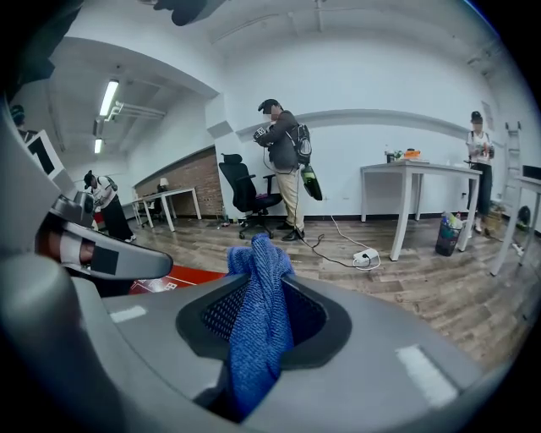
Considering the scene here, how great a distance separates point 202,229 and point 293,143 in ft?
5.899

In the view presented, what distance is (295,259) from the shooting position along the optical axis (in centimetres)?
102.0

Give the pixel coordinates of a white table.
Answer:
[400, 199]

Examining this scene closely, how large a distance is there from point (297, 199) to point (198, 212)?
2.239m

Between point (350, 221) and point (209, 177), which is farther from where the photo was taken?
point (209, 177)

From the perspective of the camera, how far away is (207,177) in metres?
2.273

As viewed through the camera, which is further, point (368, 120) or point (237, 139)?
point (237, 139)

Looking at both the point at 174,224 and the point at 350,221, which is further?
the point at 174,224

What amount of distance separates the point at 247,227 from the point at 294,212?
24.49 inches

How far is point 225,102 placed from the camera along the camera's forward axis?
143.5 cm

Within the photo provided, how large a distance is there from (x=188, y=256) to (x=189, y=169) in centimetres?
202.3

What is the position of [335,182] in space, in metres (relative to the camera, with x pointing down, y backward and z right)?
(-0.410, -1.555, 0.875)

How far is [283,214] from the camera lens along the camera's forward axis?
76.11 inches

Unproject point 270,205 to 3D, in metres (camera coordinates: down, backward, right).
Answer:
(-0.092, -1.422, 0.025)

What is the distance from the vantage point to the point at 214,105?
4.848 feet

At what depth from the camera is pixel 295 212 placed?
4.160 feet

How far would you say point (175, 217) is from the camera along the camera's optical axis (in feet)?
9.801

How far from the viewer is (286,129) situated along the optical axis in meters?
1.046
